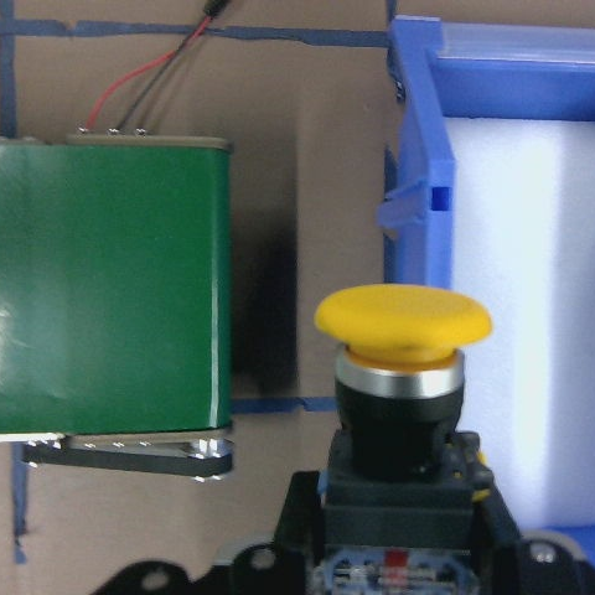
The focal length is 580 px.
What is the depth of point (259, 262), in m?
0.38
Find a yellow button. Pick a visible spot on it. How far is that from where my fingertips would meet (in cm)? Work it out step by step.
Where the fingertips would meet: pixel (388, 505), depth ≈ 16.0 cm
Yellow button: pixel (397, 325), depth ≈ 13.2 cm
Ahead = object depth − fingertip depth = 13.2 − 16.0 = -2.8 cm
Right of the fingertips ≈ 0.0 cm
Down from the fingertips ≈ -5.1 cm
Straight-line distance = √(ahead² + right² + down²) = √((-2.8)² + 0.0² + (-5.1)²) = 5.8 cm
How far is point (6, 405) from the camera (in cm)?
29.8
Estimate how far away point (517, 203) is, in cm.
36.0
